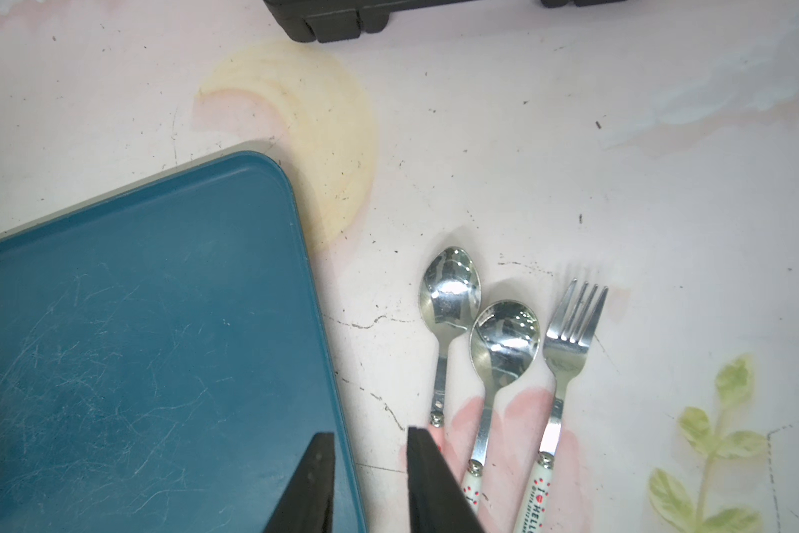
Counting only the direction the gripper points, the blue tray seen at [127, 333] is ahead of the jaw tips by thirteen centimetres.
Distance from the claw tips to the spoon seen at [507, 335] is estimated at eleven centimetres.
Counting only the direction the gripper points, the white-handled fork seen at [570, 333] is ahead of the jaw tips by ten centimetres.
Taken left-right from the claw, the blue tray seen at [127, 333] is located eighteen centimetres left.
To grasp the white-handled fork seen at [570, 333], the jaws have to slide right.
